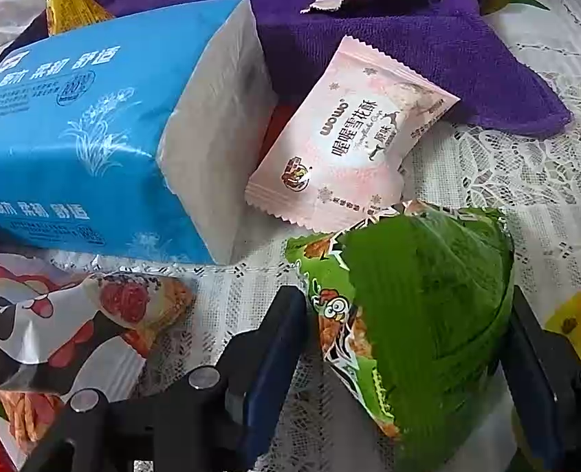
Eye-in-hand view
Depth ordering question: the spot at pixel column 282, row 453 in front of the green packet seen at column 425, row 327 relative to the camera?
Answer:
no
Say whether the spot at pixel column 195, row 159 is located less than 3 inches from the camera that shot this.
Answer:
no
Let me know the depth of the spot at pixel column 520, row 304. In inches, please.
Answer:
around 4 inches
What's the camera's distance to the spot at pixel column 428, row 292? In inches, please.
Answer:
around 3 inches
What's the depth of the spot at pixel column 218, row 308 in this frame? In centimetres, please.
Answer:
around 14 centimetres
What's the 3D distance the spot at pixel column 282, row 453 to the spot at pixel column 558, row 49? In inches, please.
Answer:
around 9 inches
